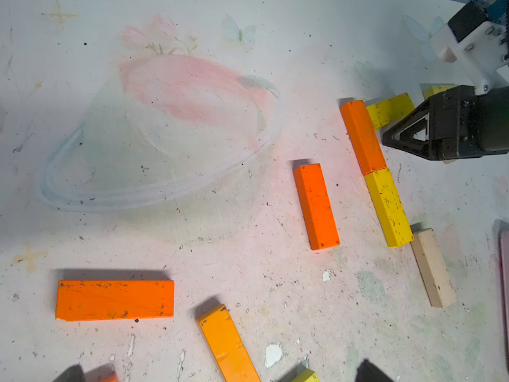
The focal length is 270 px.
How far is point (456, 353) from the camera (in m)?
0.346
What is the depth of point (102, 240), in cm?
23.8
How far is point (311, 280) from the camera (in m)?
0.296
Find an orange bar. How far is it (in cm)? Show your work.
Pixel: (216, 323)
Edge pixels: (219, 368), (248, 354)
Apparent span = sqrt((248 - 219)^2 + (368 - 354)^2) = 32 px
True span: about 2.7 cm
Distance = focal length * true span / apparent span = 270 * 2.7 / 32 = 22.8 cm
